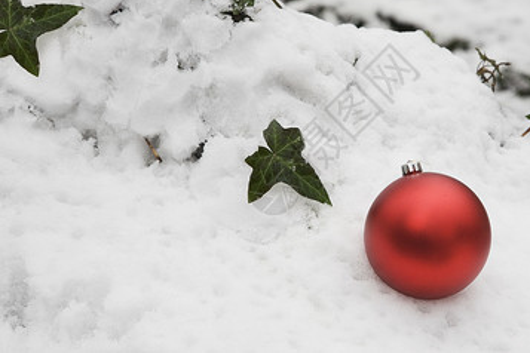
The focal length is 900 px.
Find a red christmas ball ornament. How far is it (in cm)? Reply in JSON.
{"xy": [426, 235], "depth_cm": 49.6}
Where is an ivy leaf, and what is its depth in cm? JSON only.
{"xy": [284, 165], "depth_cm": 54.5}
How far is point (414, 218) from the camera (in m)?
0.498
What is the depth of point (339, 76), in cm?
62.6
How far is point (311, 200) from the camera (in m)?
0.558
